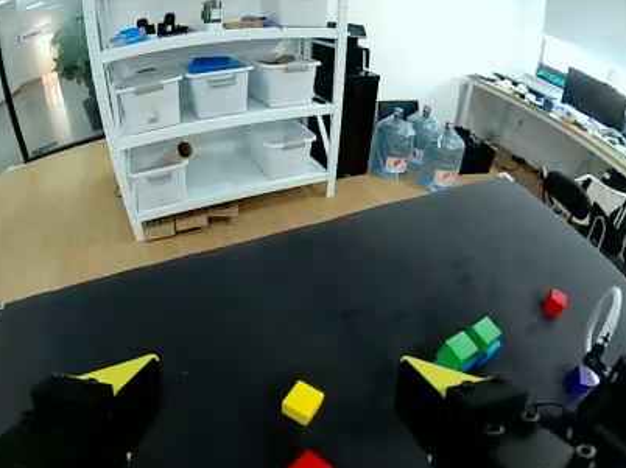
Query: Tell me which of the surface at (218, 98) and the surface at (429, 258) sits nearer to the lens.
Result: the surface at (429, 258)
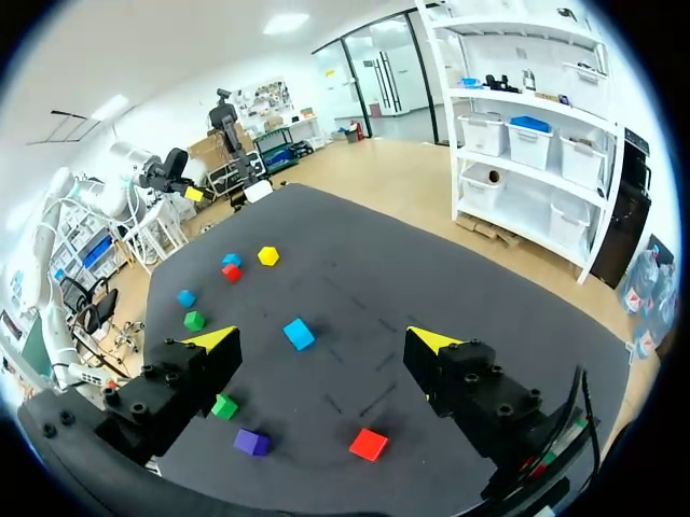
Query: Tell me which of the surface at (454, 287) and the surface at (367, 56) sits nearer to the lens.
Result: the surface at (454, 287)
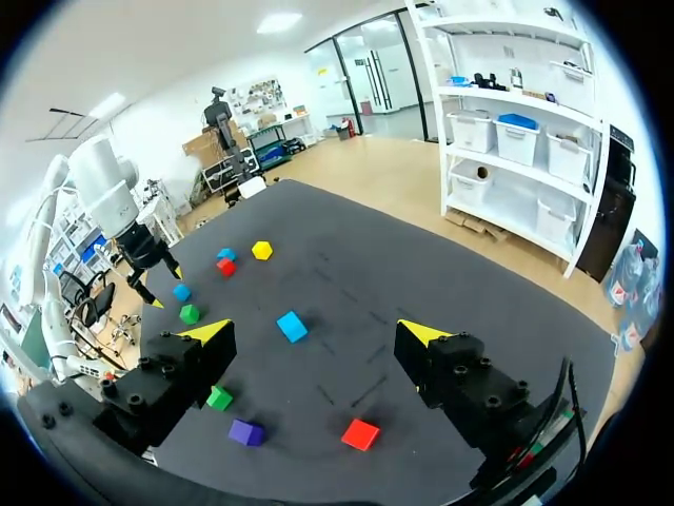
Query: Tell me which of the surface at (487, 175) and the surface at (172, 112) sits nearer to the lens.
Result: the surface at (487, 175)
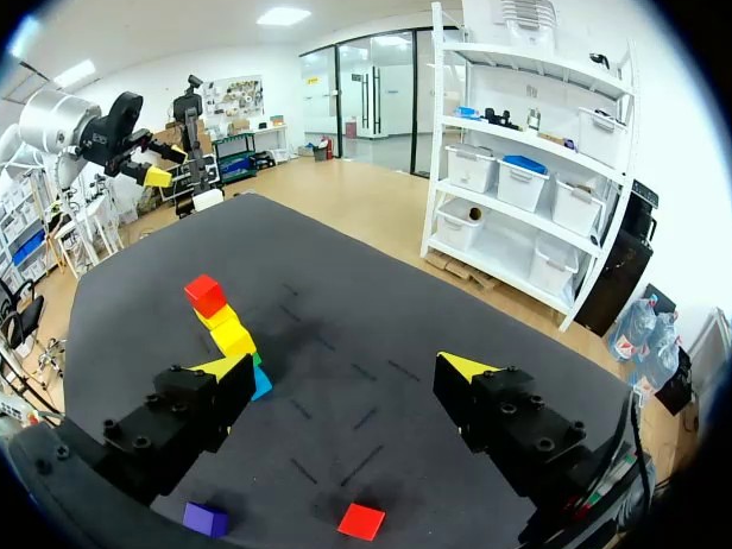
Query: Tell me which of the surface at (294, 402) and the surface at (528, 358) sits nearer to the lens.
Result: the surface at (294, 402)
